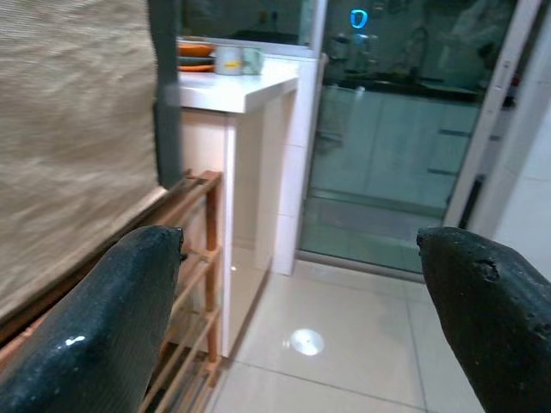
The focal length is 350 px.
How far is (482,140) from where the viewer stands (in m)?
1.092

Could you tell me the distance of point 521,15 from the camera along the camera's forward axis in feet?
3.006

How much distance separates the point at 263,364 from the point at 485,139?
0.973 meters

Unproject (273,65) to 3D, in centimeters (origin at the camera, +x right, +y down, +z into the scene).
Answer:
(-0.8, -42.5, 105.6)

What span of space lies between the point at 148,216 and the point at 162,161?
0.083 metres

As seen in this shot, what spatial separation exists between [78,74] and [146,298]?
32.6cm

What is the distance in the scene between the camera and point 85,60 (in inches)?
12.84

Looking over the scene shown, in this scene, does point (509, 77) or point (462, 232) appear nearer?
point (462, 232)

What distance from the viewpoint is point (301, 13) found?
1.040m

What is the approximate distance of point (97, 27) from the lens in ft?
1.097

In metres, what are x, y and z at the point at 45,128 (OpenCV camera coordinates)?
(-0.201, -0.065, 0.297)

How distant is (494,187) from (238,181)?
2.870 ft

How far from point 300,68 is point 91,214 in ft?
2.783

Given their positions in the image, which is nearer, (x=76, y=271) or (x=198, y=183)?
(x=76, y=271)

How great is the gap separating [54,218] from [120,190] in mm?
96

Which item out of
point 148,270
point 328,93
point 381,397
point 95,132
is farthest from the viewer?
point 328,93

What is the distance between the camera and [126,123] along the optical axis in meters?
0.403

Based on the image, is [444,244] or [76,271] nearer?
[444,244]

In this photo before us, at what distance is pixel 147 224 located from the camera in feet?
1.610

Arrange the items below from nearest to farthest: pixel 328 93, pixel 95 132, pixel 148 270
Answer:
pixel 148 270 → pixel 95 132 → pixel 328 93

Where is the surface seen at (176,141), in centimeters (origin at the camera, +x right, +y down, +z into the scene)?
(-15.8, -9.7, 54.0)

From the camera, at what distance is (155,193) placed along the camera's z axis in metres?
0.487

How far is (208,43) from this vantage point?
3.255 feet
